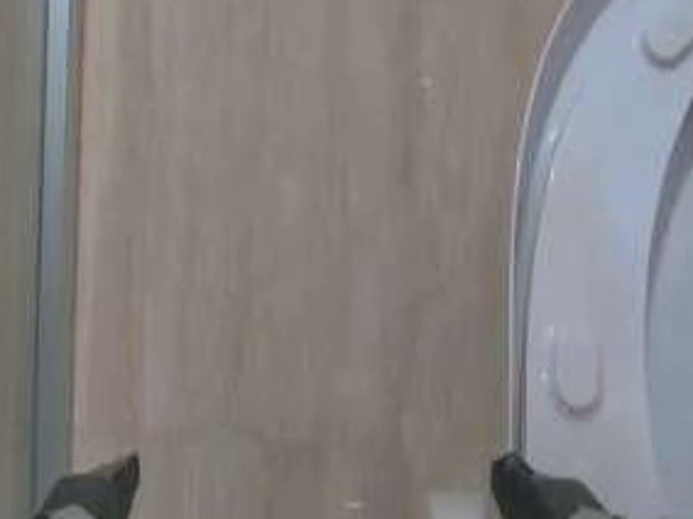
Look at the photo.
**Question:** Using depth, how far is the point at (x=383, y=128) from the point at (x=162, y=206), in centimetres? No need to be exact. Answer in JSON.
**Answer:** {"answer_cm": 25}

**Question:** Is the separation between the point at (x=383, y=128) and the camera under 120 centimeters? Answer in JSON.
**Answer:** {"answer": true}

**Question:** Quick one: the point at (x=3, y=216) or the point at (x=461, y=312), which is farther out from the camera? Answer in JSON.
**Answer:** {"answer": "point at (x=461, y=312)"}

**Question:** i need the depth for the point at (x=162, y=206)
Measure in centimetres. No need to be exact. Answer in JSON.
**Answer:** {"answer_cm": 85}

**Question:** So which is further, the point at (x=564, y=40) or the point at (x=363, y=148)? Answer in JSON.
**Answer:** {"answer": "point at (x=363, y=148)"}

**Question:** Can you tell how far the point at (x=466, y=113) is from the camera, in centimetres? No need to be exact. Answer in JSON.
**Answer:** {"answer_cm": 87}

